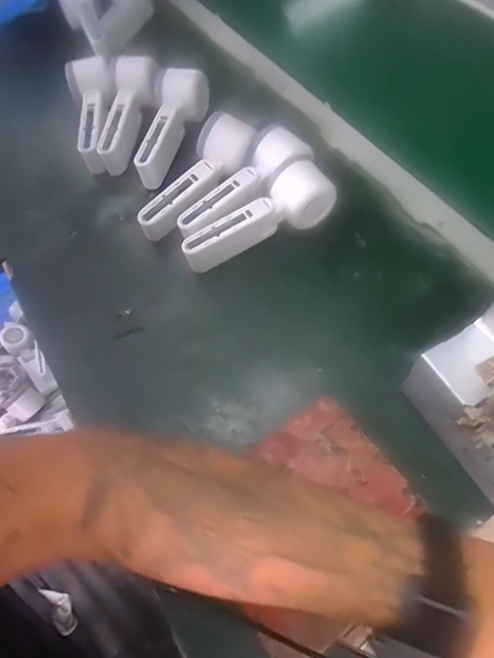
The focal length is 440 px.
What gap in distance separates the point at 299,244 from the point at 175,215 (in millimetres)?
131

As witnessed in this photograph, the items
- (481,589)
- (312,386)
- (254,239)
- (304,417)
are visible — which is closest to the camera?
(481,589)

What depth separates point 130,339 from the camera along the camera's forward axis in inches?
16.72

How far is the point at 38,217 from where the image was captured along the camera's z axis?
499 millimetres

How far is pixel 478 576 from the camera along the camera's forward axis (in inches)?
8.46

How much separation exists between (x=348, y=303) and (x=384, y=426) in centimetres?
12.4

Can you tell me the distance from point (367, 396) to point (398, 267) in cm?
14.3

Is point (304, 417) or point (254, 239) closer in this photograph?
point (304, 417)

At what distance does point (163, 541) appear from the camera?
0.225 m

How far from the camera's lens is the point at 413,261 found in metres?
0.442

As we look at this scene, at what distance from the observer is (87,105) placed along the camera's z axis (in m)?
0.502

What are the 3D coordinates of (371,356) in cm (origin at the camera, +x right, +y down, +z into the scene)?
(11.5, 2.5, 40.1)

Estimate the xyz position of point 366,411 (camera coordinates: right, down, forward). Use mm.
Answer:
(103, 72, 377)

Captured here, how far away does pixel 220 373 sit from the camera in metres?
0.410

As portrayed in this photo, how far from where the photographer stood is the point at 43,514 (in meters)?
0.216

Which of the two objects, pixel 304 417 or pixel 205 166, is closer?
pixel 304 417

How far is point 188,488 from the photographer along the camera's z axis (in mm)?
236

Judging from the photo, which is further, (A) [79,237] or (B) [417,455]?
(A) [79,237]

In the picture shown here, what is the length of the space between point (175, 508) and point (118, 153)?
1.362 ft

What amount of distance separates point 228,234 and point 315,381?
166 mm

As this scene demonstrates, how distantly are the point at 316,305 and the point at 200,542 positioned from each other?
0.257m

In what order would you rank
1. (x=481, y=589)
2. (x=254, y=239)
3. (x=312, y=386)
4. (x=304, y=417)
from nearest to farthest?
(x=481, y=589) → (x=304, y=417) → (x=312, y=386) → (x=254, y=239)

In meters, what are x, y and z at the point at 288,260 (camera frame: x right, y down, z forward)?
(0.041, -0.069, 0.435)
